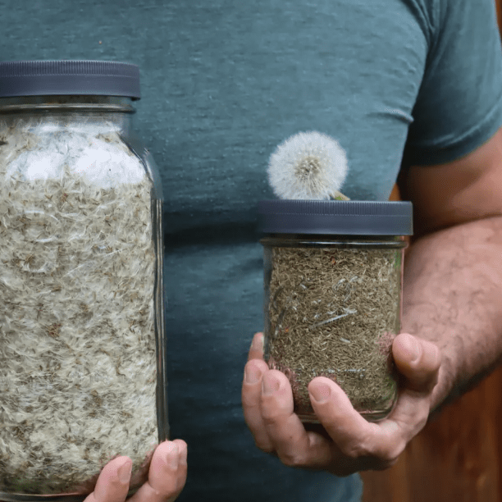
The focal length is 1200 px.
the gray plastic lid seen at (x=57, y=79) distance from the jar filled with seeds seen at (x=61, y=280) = 10.8 centimetres
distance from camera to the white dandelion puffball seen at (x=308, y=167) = 77.1 centimetres
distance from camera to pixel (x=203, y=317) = 86.0 centimetres
